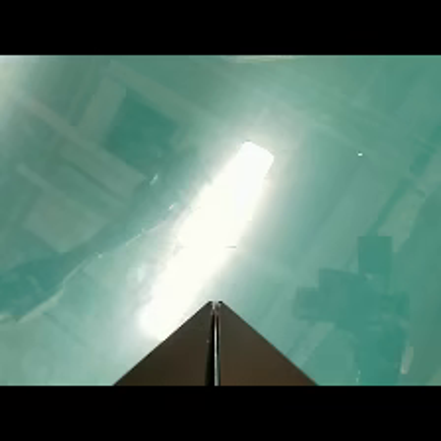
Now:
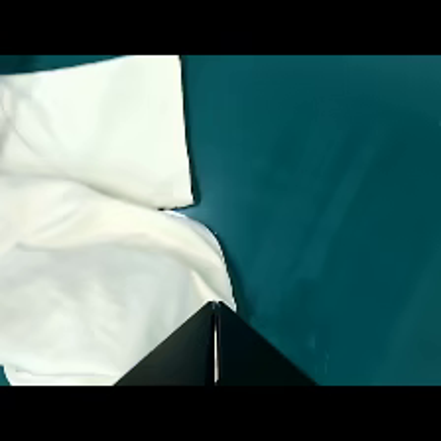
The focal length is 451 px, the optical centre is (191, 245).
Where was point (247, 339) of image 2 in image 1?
on the gripper
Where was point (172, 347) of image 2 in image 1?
on the gripper
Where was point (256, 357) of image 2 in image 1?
on the gripper
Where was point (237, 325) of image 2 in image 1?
on the gripper
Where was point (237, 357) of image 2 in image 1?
on the gripper
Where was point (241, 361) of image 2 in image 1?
on the gripper
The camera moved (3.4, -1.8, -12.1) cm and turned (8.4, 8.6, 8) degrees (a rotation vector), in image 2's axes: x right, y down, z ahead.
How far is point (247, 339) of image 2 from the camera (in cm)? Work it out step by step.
Same point in image 1: it moves with the camera, so can't triangulate
Depth ≈ 13.0 cm
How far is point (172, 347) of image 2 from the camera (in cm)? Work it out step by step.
Same point in image 1: it moves with the camera, so can't triangulate
Depth ≈ 12.4 cm
